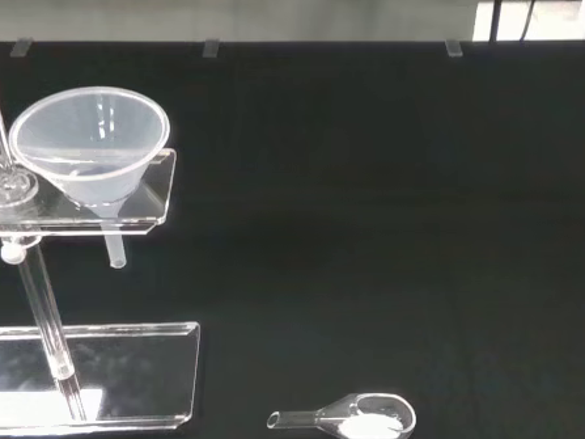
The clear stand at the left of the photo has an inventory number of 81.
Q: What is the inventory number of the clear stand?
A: Number 81
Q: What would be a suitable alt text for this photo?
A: A translucent funnel sits in a clear stand over a black surface, with a small glass vessel holding white material nearby.
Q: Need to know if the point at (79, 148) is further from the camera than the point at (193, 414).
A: no
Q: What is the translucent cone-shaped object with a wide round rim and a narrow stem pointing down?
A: Funnel
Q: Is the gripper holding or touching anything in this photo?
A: No gripper is visible in the photo, and nothing is seen being held.
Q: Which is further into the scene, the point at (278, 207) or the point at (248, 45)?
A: point at (248, 45)
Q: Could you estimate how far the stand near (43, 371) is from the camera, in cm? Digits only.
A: 62.8
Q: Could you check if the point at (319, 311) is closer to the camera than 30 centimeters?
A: no
